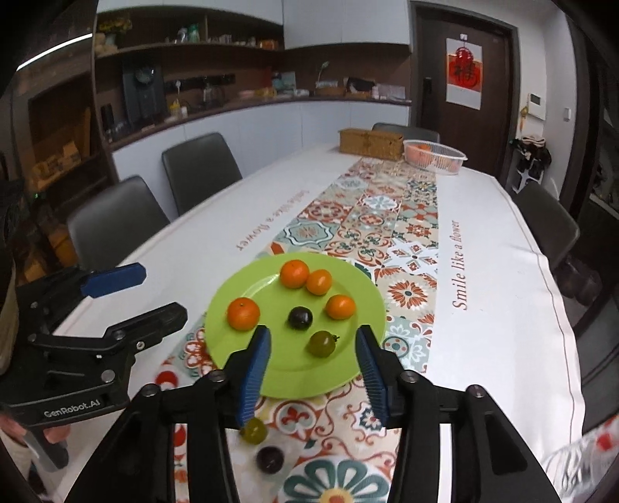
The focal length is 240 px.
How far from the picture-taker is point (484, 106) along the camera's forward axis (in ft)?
4.381

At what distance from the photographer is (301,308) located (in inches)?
10.75

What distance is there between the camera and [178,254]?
415 mm

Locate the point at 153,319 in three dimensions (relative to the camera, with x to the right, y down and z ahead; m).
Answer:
(-0.088, 0.029, 0.108)

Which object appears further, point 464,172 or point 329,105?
point 329,105

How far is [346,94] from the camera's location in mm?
1582

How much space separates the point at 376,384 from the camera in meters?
0.083

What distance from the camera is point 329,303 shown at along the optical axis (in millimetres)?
279

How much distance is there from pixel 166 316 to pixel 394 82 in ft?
7.183

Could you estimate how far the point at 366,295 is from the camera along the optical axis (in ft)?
0.970

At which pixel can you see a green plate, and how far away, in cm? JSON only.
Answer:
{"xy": [293, 382], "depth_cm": 21.3}

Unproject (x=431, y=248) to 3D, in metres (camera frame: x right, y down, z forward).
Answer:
(0.214, -0.032, 0.394)

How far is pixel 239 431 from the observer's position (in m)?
0.185

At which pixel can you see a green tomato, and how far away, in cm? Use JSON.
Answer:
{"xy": [322, 344], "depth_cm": 23.6}

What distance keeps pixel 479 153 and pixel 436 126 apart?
479 mm

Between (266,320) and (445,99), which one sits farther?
(445,99)

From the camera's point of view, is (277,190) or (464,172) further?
(464,172)

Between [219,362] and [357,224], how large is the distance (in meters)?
0.355

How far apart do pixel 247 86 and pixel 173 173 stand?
1345 millimetres

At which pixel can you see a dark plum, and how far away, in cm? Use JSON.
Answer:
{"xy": [300, 317], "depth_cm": 26.5}
